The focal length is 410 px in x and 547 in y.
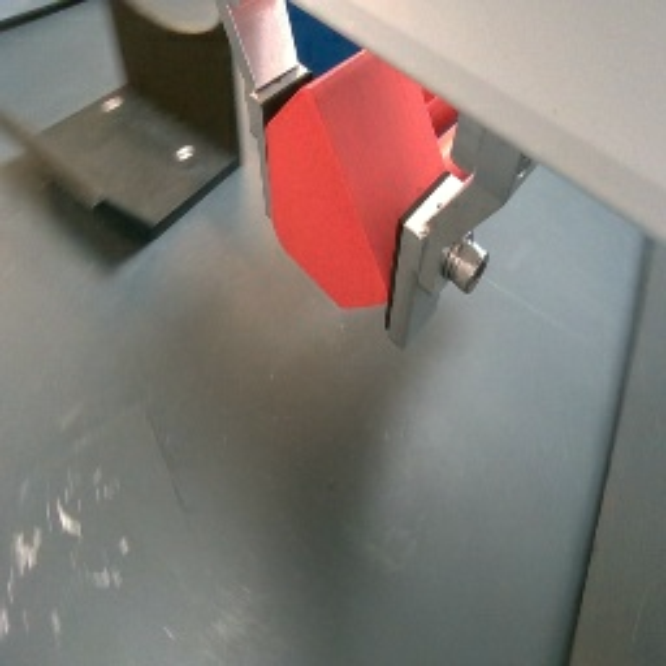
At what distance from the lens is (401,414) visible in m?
0.193

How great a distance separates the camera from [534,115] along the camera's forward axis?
0.204 feet

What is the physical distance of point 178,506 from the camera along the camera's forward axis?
0.545ft

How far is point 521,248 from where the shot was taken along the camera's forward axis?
0.259m

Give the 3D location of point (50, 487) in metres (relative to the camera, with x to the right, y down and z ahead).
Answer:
(-0.114, 0.048, 0.166)

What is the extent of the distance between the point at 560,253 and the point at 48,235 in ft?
1.039

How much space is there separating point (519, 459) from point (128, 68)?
32.6 centimetres

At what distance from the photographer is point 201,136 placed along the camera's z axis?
284 mm

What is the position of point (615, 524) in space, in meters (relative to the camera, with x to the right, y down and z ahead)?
(0.115, 0.057, 0.160)

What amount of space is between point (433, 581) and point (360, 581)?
0.029 metres

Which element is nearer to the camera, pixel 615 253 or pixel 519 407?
pixel 519 407

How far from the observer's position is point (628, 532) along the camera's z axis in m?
0.154

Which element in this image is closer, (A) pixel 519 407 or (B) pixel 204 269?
(A) pixel 519 407

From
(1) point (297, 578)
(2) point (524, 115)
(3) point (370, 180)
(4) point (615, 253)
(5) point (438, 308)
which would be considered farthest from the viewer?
(4) point (615, 253)

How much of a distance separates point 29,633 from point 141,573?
0.037 m

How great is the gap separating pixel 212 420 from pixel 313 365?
0.053m

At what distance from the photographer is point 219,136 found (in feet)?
0.905

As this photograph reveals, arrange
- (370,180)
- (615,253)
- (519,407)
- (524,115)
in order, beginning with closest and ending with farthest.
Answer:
(524,115), (370,180), (519,407), (615,253)

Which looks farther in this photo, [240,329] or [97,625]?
[240,329]

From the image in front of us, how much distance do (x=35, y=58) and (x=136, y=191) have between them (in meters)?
0.193

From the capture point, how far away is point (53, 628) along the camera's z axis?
14.3 cm

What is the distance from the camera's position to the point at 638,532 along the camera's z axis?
152mm

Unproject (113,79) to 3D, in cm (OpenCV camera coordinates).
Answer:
(-17.6, -15.8, 33.3)
